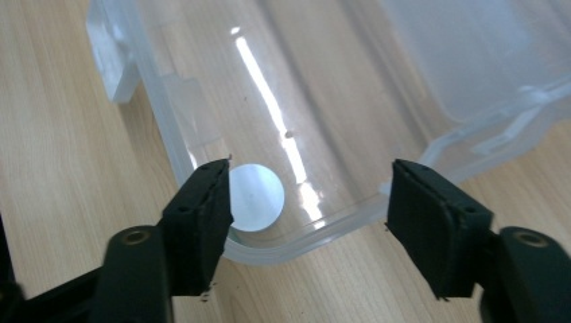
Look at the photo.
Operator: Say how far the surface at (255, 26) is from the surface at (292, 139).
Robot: 0.113 metres
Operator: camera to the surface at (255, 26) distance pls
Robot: 0.265 metres
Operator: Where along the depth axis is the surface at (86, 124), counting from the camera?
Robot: 0.233 metres
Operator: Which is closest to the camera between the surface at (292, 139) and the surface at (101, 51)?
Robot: the surface at (101, 51)
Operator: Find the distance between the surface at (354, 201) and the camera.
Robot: 0.232 metres
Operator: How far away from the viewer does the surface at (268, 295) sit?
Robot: 0.211 metres
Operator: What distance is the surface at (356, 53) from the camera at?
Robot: 0.265 metres
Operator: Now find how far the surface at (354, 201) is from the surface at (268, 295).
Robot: 0.096 metres
